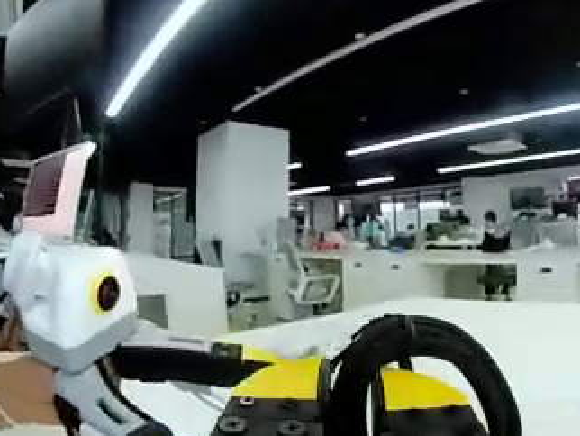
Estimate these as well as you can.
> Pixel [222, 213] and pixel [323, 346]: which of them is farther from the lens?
Pixel [222, 213]
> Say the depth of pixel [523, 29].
2.66 m
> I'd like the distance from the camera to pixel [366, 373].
0.11 m
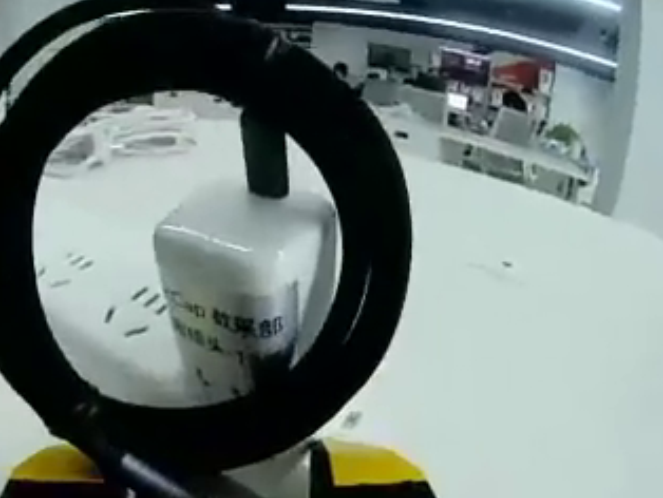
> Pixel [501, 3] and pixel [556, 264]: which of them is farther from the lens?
Pixel [501, 3]
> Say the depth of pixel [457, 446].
0.16 m
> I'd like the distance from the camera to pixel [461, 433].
0.17 m
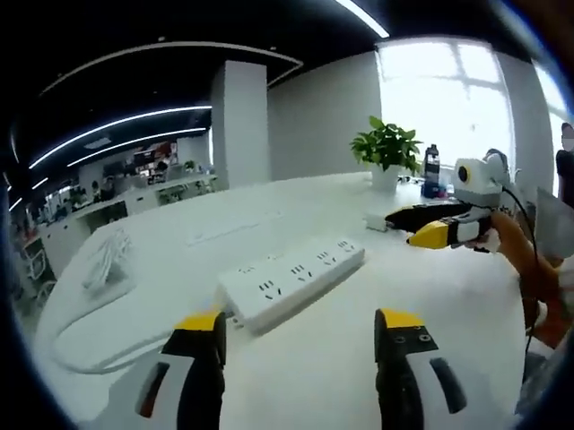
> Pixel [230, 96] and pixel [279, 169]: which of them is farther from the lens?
Pixel [279, 169]
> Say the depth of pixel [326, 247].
0.26 m
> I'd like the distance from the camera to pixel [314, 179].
1.11 m
